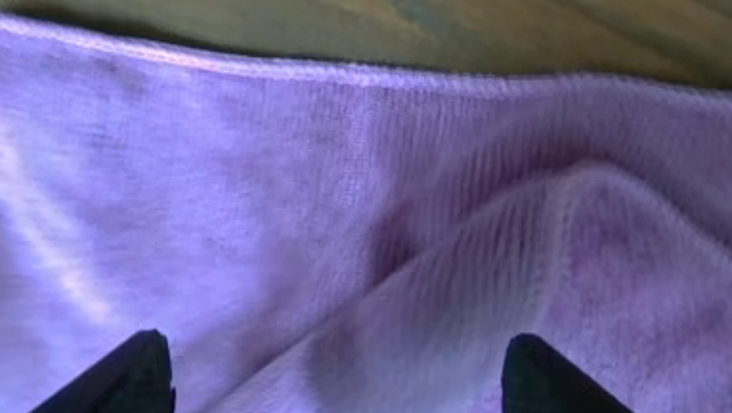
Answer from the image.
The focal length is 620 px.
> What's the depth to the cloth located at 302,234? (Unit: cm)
Close to 16.4 cm.
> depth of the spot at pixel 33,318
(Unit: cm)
Approximately 17.6 cm.
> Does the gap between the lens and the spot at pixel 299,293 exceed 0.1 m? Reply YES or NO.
YES.
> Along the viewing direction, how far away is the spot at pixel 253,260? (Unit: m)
Somewhere near 0.166 m.
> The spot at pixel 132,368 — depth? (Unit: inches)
The camera is 3.1 in from the spot at pixel 132,368.
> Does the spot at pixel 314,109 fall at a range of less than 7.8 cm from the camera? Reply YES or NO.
NO.
